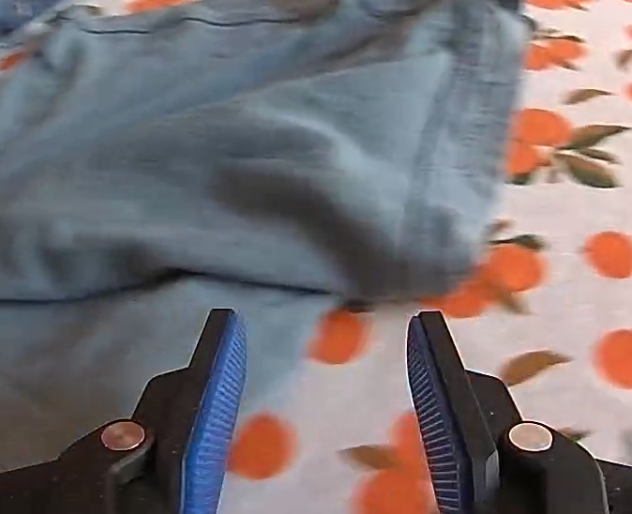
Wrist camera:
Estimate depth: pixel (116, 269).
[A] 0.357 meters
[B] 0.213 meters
[B]
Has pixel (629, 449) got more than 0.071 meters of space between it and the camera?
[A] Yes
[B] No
[A]
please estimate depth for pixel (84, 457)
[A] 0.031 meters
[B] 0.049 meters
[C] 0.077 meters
[C]
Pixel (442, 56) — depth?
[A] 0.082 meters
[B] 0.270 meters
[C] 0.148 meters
[B]
